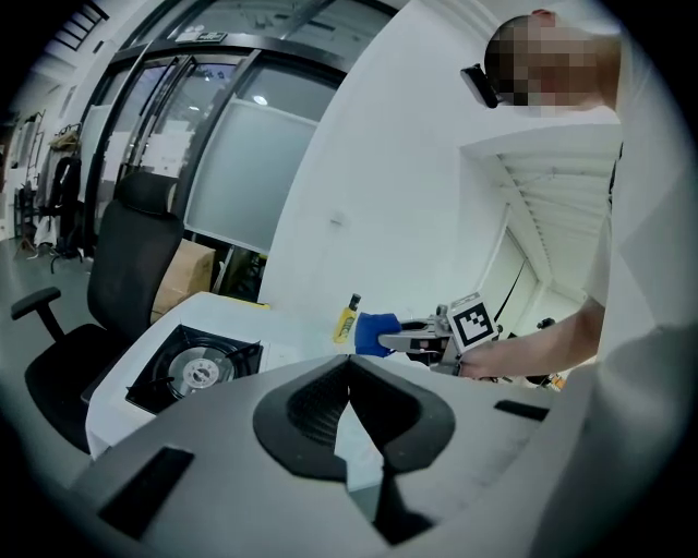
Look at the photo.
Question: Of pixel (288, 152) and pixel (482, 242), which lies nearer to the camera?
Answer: I'd say pixel (288, 152).

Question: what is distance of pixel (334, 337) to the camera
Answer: Around 0.62 m.

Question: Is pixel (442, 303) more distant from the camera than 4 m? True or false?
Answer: False.

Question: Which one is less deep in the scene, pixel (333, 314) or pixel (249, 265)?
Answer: Pretty sure it's pixel (333, 314).

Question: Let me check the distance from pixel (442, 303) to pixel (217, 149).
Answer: It's about 2.66 m.

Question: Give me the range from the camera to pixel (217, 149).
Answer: I'd say 0.99 m.

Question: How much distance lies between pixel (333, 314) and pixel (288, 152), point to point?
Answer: Somewhere around 1.43 m.

